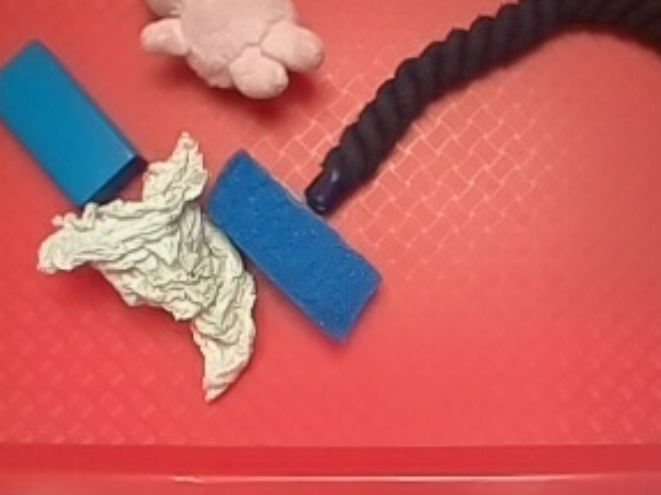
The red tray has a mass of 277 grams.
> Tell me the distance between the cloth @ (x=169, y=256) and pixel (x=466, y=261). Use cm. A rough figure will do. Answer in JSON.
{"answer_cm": 11}
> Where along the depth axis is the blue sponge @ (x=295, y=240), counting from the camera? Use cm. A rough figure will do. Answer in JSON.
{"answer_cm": 28}
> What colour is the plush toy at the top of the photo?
The plush toy is pale pink.
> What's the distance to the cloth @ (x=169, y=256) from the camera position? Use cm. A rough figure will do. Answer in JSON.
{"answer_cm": 26}
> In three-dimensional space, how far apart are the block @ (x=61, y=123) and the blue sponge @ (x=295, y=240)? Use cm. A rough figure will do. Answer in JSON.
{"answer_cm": 10}
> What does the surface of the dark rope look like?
It has thick strands twisted together in a spiral.
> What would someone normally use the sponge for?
A sponge is normally used for wiping and cleaning things.
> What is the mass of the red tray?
277 grams
